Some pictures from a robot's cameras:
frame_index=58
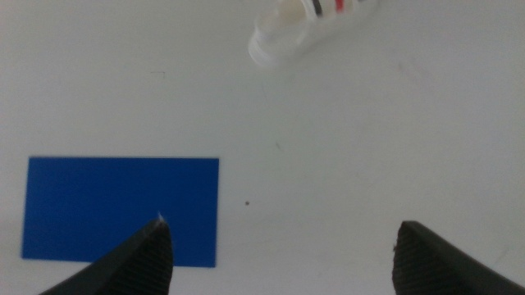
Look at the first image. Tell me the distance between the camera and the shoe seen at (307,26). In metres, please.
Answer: Maybe 0.358 m.
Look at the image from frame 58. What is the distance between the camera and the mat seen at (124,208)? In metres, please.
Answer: It's about 0.353 m away.
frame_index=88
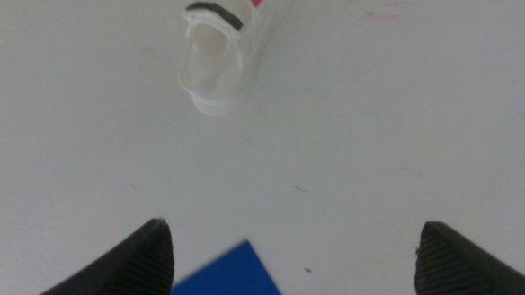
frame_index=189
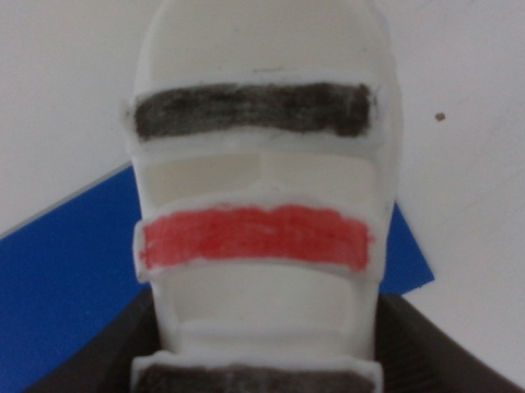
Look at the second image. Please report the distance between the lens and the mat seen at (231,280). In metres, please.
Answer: Close to 0.307 m.
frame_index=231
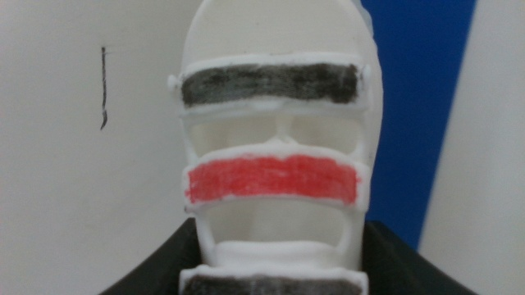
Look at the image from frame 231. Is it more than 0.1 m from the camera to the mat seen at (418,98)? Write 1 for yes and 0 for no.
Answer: 1
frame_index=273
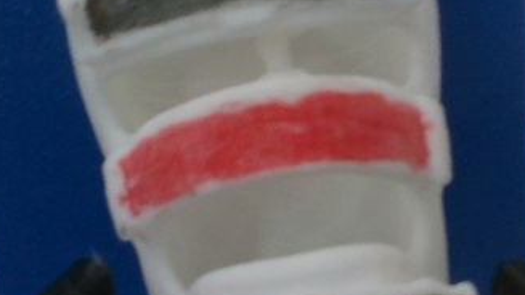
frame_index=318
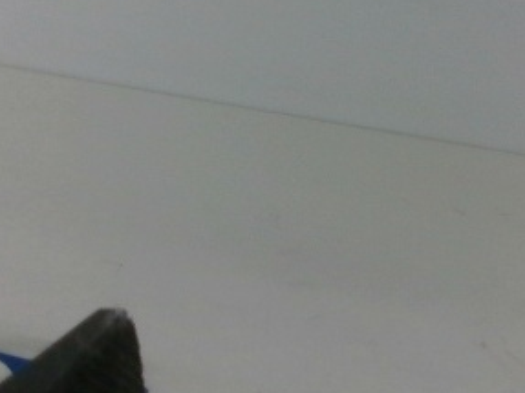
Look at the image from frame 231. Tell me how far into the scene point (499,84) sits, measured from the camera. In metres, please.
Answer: The camera is 0.177 m from point (499,84).
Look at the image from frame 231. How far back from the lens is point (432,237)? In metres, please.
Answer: 0.197 m from the camera.
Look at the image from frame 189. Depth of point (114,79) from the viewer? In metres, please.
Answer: The camera is 0.189 m from point (114,79).
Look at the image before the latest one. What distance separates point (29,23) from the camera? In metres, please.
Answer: Maybe 0.122 m.
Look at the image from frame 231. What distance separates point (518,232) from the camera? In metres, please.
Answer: Close to 0.195 m.
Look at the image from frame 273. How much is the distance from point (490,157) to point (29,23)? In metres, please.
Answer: ~0.084 m
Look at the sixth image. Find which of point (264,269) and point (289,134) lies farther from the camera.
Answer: Farther: point (289,134)
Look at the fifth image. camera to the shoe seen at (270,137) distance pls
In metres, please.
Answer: 0.085 m.
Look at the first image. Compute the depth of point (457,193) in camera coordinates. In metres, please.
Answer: The camera is 0.310 m from point (457,193).
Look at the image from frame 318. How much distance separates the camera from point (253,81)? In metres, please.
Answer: That's 0.669 m.
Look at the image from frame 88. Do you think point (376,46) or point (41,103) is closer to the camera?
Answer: Point (376,46), I think.
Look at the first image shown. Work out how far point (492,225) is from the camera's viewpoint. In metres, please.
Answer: Point (492,225) sits about 0.301 m away.
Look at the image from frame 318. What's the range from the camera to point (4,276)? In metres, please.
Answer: Depth: 0.508 m.
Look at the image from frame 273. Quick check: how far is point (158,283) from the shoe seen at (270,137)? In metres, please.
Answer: Roughly 0.025 m in a straight line.
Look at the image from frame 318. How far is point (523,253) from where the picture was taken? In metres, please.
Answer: The depth is 0.534 m.
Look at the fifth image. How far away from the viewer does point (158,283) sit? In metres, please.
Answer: Its depth is about 0.093 m.
